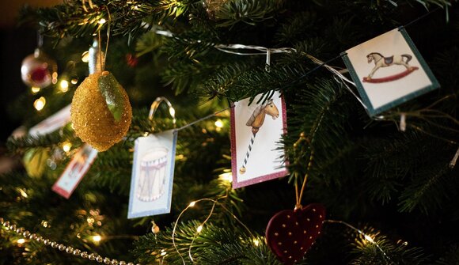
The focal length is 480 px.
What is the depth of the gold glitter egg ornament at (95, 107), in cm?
51.7
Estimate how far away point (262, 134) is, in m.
0.51
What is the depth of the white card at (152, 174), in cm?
61.3
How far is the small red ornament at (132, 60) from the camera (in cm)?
87.4
